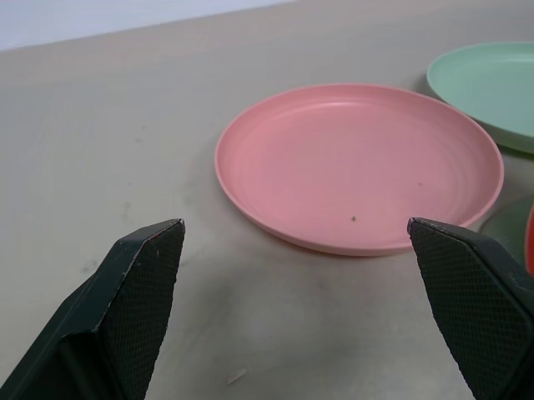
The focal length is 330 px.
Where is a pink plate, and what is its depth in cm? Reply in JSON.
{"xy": [359, 166], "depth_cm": 24.4}
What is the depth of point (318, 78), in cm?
35.8
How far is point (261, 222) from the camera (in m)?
0.191
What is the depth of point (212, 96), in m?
0.348
